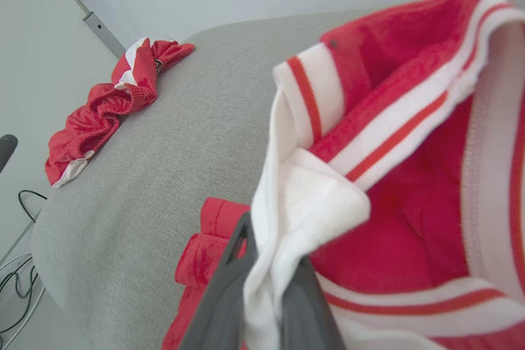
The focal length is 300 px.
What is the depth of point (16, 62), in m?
0.831
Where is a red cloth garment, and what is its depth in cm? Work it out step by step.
Position in the image: (118, 99)
Opposite edges: (47, 176), (171, 41)
Apparent size = sqrt((171 - 47)**2 + (176 - 41)**2) = 183 px
Physical size ~ 27.6 cm
Distance from the camera = focal length * physical size / apparent size = 300 * 27.6 / 183 = 45.2 cm
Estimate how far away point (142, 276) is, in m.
0.267
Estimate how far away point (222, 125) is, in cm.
31.6
